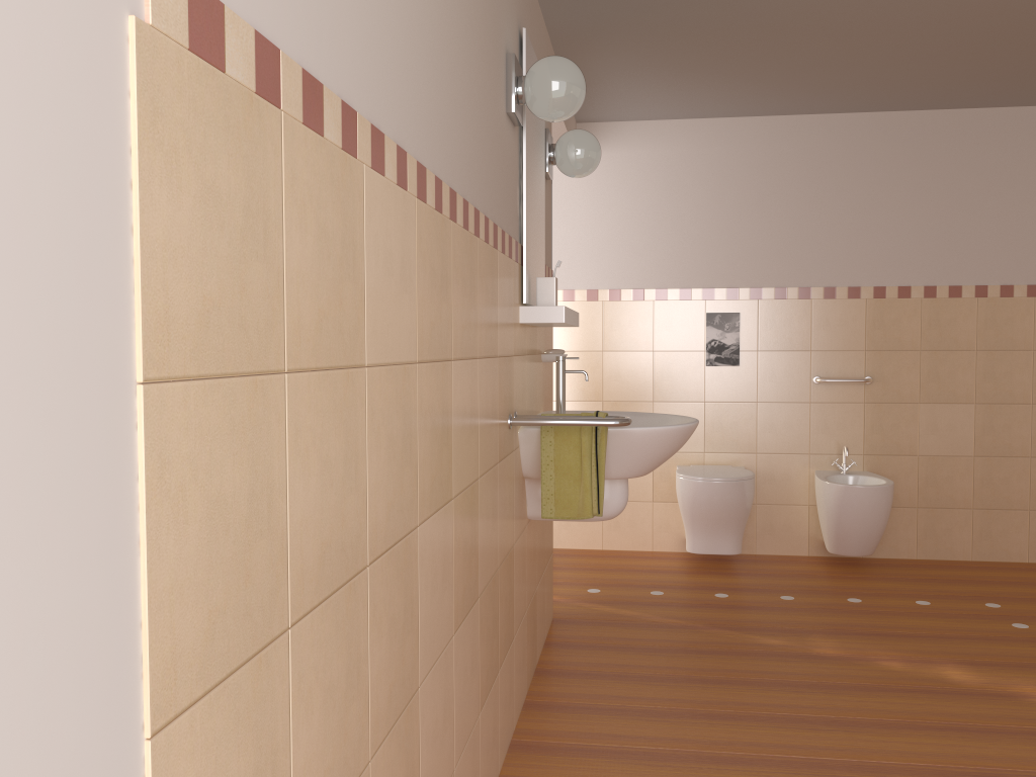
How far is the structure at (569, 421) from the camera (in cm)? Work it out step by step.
Edge pixels: (507, 420), (631, 420)
True size ~ 34.1 cm
Size in pixels = 631 - 507 = 124 px
Focal length ~ 900 px
Distance = focal length * true size / size in pixels = 900 * 34.1 / 124 = 247.5 cm
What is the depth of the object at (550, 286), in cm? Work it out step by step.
Edge pixels: (557, 261), (553, 306)
True size ~ 13.7 cm
Size in pixels = sqrt((557 - 553)**2 + (306 - 261)**2) = 45 px
Distance = focal length * true size / size in pixels = 900 * 13.7 / 45 = 274.0 cm
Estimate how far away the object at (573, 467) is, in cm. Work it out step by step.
Edge pixels: (573, 424), (573, 519)
True size ~ 26.8 cm
Size in pixels = 519 - 424 = 95 px
Distance = focal length * true size / size in pixels = 900 * 26.8 / 95 = 253.9 cm
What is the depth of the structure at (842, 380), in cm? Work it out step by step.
Edge pixels: (812, 379), (872, 379)
True size ~ 30.8 cm
Size in pixels = 872 - 812 = 60 px
Distance = focal length * true size / size in pixels = 900 * 30.8 / 60 = 462.0 cm
